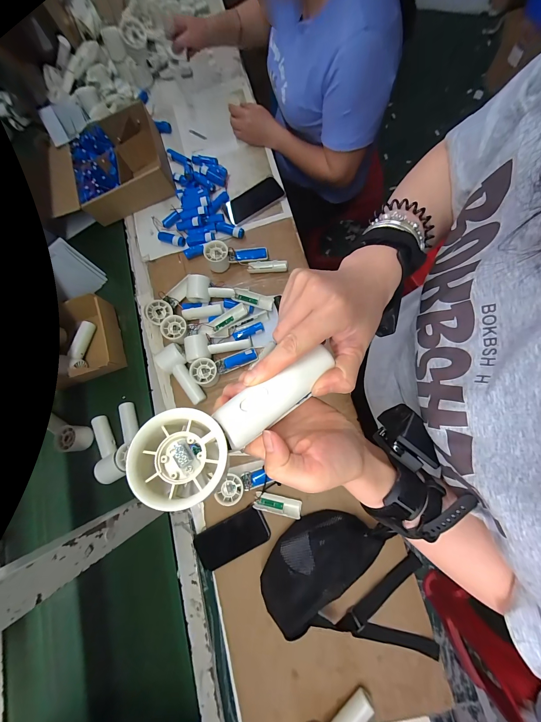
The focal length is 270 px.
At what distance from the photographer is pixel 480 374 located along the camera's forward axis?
18.8cm

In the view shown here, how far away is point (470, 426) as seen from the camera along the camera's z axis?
190 millimetres

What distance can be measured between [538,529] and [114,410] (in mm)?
715

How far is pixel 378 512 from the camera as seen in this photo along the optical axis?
216mm

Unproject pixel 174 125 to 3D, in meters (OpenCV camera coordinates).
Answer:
(-0.276, -0.678, 0.762)

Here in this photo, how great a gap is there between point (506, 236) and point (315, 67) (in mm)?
625

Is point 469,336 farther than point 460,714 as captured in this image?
No

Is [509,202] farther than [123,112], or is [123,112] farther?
[123,112]

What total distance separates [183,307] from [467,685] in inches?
67.14

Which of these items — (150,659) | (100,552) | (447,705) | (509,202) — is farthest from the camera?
(150,659)

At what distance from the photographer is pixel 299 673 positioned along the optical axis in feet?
1.610

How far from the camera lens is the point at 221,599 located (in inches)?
20.79

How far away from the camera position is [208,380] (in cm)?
57.4

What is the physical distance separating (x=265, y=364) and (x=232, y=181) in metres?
0.712

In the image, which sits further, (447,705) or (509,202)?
(447,705)

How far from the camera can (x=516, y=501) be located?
153 millimetres

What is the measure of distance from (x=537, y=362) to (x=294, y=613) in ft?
1.620

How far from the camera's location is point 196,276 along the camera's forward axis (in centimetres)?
61.0

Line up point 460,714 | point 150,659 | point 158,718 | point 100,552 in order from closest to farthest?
point 100,552 → point 158,718 → point 150,659 → point 460,714

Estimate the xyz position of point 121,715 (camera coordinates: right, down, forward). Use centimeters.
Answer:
(-32.1, 76.1, 57.0)

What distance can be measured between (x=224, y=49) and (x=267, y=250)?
64.1 cm

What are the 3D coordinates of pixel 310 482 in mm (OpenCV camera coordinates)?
(26, 79, 173)

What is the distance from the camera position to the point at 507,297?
0.178 meters
